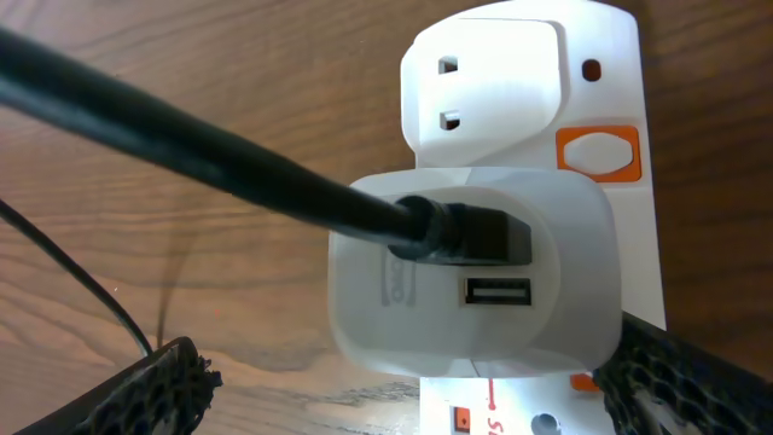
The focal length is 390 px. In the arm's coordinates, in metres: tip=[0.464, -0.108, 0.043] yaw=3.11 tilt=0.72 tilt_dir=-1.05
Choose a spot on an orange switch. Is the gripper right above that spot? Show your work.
Orange switch: pixel (597, 154)
Going straight down, the gripper lands at: (382, 359)
Gap right in the picture ≈ 0.051 m
Gap up in the picture ≈ 0.054 m
Picture right, in the arm's axes = (cos(yaw), sin(yaw)) = (cos(3.11), sin(3.11)) = (-1.000, 0.032)
Picture up, in the arm's axes = (-sin(yaw), cos(yaw)) = (-0.032, -1.000)
Move = gap right · picture right + gap up · picture up = 0.051 · (-1.000, 0.032) + 0.054 · (-0.032, -1.000) = (-0.053, -0.052) m
Target = tip + move = (0.464, -0.108) + (-0.053, -0.052) = (0.411, -0.160) m
Length of the move = √((-0.053)² + (-0.052)²) = 0.074 m
Lined up (within 0.02 m)? 0.074 ≥ 0.02, so no
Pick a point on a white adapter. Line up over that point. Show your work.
White adapter: pixel (465, 278)
Going straight down, the gripper lands at: (382, 359)
Gap right in the picture ≈ 0.021 m
Gap up in the picture ≈ 0.020 m
Picture right, in the arm's axes = (cos(yaw), sin(yaw)) = (cos(3.11), sin(3.11)) = (-1.000, 0.032)
Picture up, in the arm's axes = (-sin(yaw), cos(yaw)) = (-0.032, -1.000)
Move = gap right · picture right + gap up · picture up = 0.021 · (-1.000, 0.032) + 0.020 · (-0.032, -1.000) = (-0.022, -0.019) m
Target = tip + move = (0.464, -0.108) + (-0.022, -0.019) = (0.442, -0.127) m
Length of the move = √((-0.022)² + (-0.019)²) = 0.029 m
Lined up already (within 0.02 m)? 0.029 ≥ 0.02, so no
